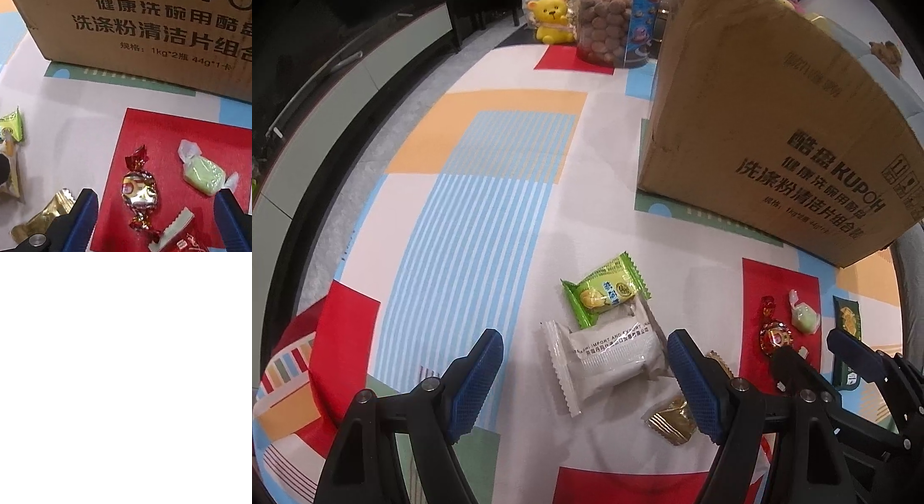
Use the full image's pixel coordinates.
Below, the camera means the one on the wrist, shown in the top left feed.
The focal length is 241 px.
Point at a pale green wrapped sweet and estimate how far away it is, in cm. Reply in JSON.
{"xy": [205, 177], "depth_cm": 14.4}
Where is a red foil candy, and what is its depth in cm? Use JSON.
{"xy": [139, 191], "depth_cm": 13.7}
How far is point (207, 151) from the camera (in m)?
0.160
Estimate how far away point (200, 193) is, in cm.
15.0
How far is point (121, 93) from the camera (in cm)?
18.3
